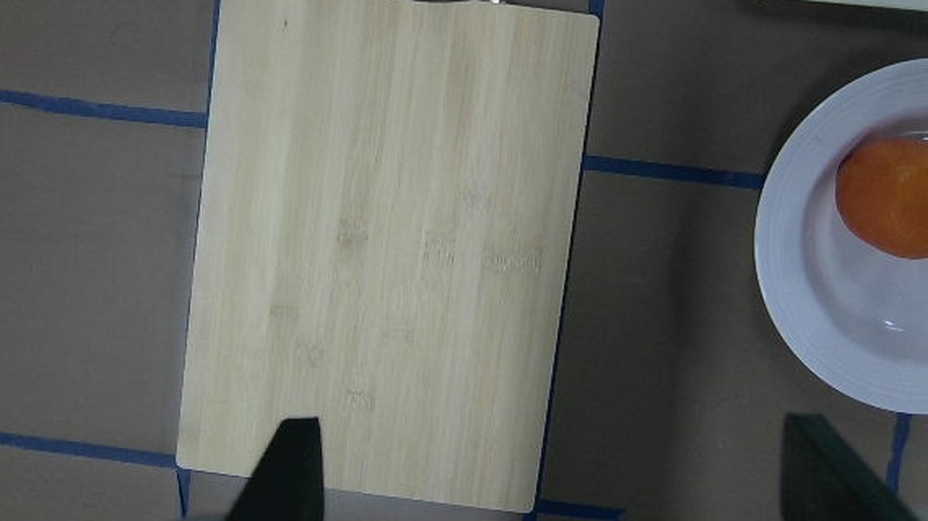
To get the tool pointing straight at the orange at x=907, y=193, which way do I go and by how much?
I'd say 22.6 cm to the right and 1.3 cm up.
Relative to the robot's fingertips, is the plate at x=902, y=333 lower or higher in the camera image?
In the camera image, the plate at x=902, y=333 appears higher than the robot's fingertips.
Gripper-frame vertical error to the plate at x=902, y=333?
The up/down offset of the plate at x=902, y=333 from the tool axis, in gripper coordinates, is 8.7 cm down.
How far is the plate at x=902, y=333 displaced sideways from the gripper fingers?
I'd say 25.9 cm to the right.
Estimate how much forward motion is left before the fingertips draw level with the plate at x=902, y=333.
About 32.2 cm, forward only.
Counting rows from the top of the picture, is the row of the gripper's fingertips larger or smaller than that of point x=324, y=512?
The row number is smaller for the gripper's fingertips.
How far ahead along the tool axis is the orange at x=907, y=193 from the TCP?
Approximately 26.8 cm.
